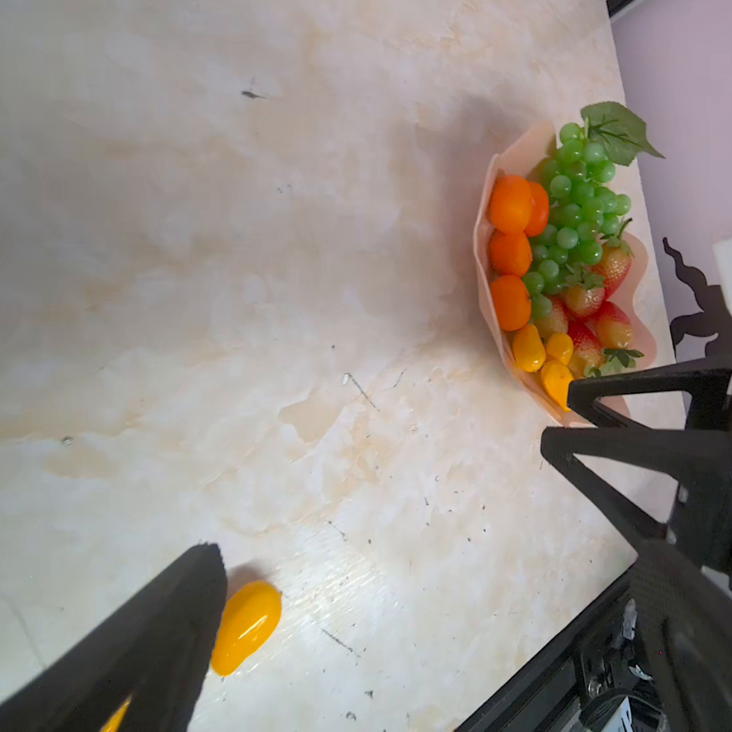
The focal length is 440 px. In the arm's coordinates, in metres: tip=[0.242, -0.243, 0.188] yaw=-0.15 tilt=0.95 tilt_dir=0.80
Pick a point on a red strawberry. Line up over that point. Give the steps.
Red strawberry: at (611, 322)
Going straight down, the gripper lands at: (209, 500)
Offset right in the picture ≈ 0.310 m
Offset up in the picture ≈ 0.128 m
Picture right, in the arm's axes = (cos(yaw), sin(yaw)) = (cos(-0.15), sin(-0.15)) = (0.989, -0.149)
Picture up, in the arm's axes = (-sin(yaw), cos(yaw)) = (0.149, 0.989)
Move = offset right × picture right + offset up × picture up = 0.310 × (0.989, -0.149) + 0.128 × (0.149, 0.989) = (0.326, 0.080) m
Goal = tip + move = (0.242, -0.243) + (0.326, 0.080) = (0.568, -0.163) m
Length of the move = √(0.326² + 0.080²) = 0.336 m
Already lined up (within 0.02 m)? 0.336 ≥ 0.02, so no
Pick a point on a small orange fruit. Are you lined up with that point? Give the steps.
Small orange fruit: at (512, 203)
Going straight down, the gripper lands at: (209, 500)
Offset right in the picture ≈ 0.178 m
Offset up in the picture ≈ 0.194 m
Picture right, in the arm's axes = (cos(yaw), sin(yaw)) = (cos(-0.15), sin(-0.15)) = (0.989, -0.149)
Picture up, in the arm's axes = (-sin(yaw), cos(yaw)) = (0.149, 0.989)
Move = offset right × picture right + offset up × picture up = 0.178 × (0.989, -0.149) + 0.194 × (0.149, 0.989) = (0.205, 0.165) m
Goal = tip + move = (0.242, -0.243) + (0.205, 0.165) = (0.447, -0.078) m
Length of the move = √(0.205² + 0.165²) = 0.263 m
Lined up (within 0.02 m)? 0.263 ≥ 0.02, so no
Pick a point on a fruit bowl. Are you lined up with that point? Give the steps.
Fruit bowl: at (525, 154)
Going straight down, the gripper lands at: (209, 500)
Offset right in the picture ≈ 0.205 m
Offset up in the picture ≈ 0.248 m
Picture right, in the arm's axes = (cos(yaw), sin(yaw)) = (cos(-0.15), sin(-0.15)) = (0.989, -0.149)
Picture up, in the arm's axes = (-sin(yaw), cos(yaw)) = (0.149, 0.989)
Move = offset right × picture right + offset up × picture up = 0.205 × (0.989, -0.149) + 0.248 × (0.149, 0.989) = (0.240, 0.215) m
Goal = tip + move = (0.242, -0.243) + (0.240, 0.215) = (0.482, -0.028) m
Length of the move = √(0.240² + 0.215²) = 0.322 m
Lined up (within 0.02 m)? 0.322 ≥ 0.02, so no
